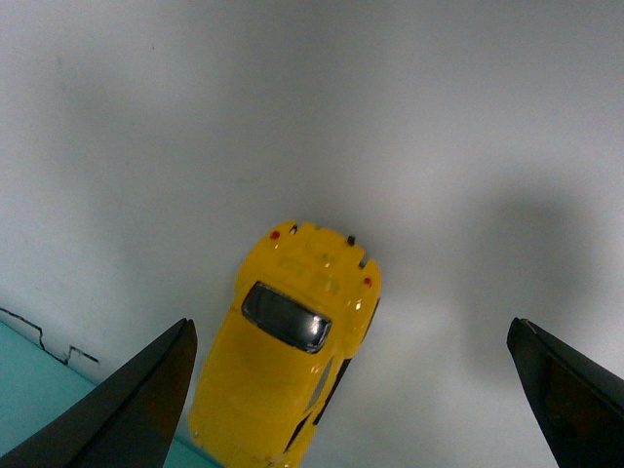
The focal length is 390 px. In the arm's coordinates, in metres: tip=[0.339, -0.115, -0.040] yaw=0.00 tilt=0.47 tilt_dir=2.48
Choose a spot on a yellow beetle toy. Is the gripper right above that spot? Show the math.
Yellow beetle toy: pixel (288, 362)
Where the gripper would land: (349, 316)
Error right in the picture ≈ -0.014 m
Error up in the picture ≈ -0.013 m
Picture right, in the arm's axes = (cos(yaw), sin(yaw)) = (cos(0.00), sin(0.00)) = (1.000, 0.000)
Picture up, in the arm's axes = (-sin(yaw), cos(yaw)) = (0.000, 1.000)
Move = error right × picture right + error up × picture up = -0.014 × (1.000, 0.000) + (-0.013) × (0.000, 1.000) = (-0.014, -0.013) m
Target = tip + move = (0.339, -0.115) + (-0.014, -0.013) = (0.325, -0.128) m
Distance to move = √((-0.014)² + (-0.013)²) = 0.019 m
Lined up (within 0.02 m)? 0.019 < 0.02, so yes
